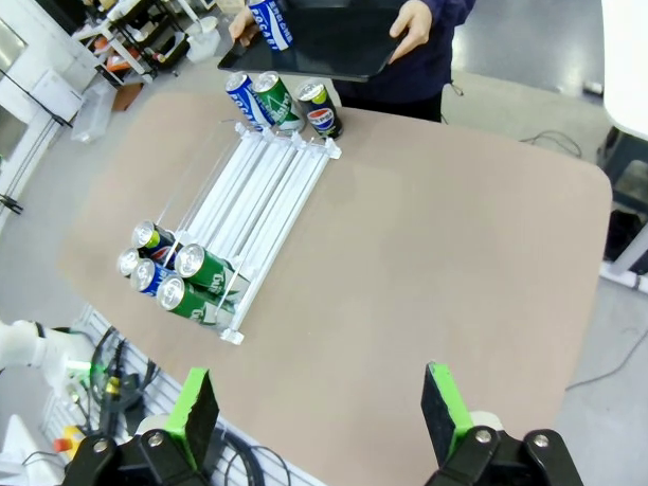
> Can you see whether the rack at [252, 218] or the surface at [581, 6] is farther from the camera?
surface at [581, 6]
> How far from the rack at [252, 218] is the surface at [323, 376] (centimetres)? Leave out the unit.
30.5
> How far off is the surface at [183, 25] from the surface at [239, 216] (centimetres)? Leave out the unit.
310.4
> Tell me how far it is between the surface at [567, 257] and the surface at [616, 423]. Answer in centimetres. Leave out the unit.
107.4
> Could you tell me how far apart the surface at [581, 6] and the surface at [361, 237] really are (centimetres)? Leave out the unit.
247.9
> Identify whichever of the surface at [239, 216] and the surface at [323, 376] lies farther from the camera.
surface at [239, 216]
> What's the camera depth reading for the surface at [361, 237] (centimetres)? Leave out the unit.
59.2
